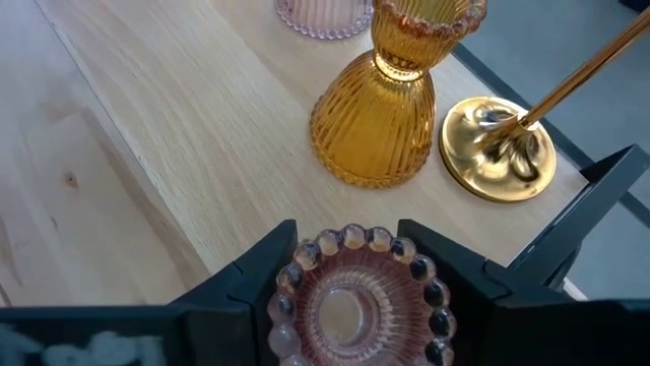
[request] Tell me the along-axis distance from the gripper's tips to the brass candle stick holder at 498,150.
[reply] 73 millimetres
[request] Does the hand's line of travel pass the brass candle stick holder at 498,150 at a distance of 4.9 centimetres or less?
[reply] nope
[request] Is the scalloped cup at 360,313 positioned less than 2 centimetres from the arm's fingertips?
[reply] nope
